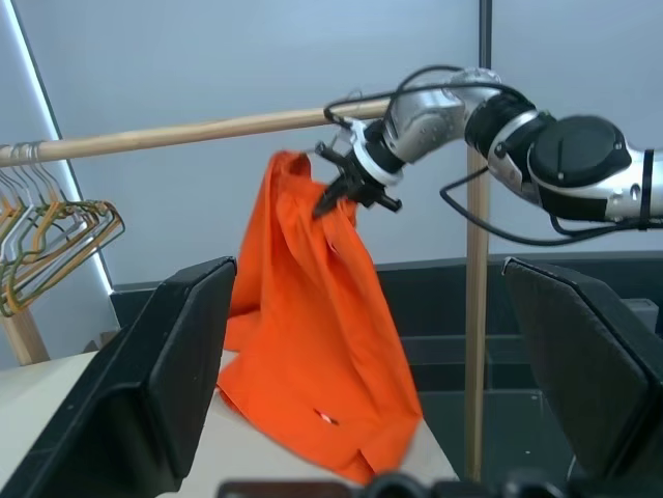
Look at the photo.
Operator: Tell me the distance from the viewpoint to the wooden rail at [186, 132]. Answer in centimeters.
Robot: 58.6
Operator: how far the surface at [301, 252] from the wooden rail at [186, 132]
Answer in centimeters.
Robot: 25.0
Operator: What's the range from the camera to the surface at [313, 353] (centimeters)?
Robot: 52.2
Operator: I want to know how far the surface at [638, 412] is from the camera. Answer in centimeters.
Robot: 6.2
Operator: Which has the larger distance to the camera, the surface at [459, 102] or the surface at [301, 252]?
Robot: surface at [301, 252]
